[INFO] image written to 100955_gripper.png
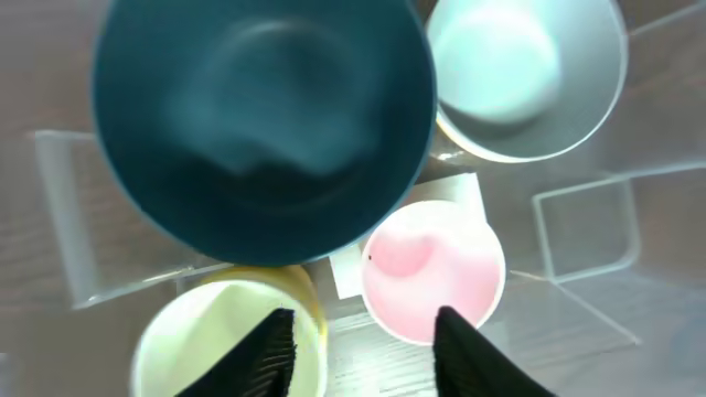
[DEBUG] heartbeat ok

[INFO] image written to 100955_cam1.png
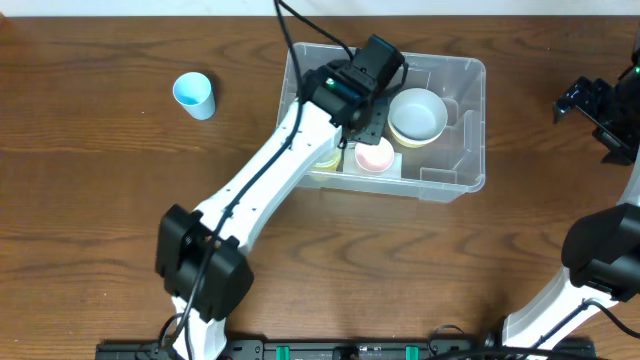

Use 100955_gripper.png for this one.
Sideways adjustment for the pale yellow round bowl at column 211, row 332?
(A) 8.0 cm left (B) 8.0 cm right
A
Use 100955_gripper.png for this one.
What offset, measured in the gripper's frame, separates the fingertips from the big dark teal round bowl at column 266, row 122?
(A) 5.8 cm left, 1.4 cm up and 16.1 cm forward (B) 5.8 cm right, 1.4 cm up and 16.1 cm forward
A
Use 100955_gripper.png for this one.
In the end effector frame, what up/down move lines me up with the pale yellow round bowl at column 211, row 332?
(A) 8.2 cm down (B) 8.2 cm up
A
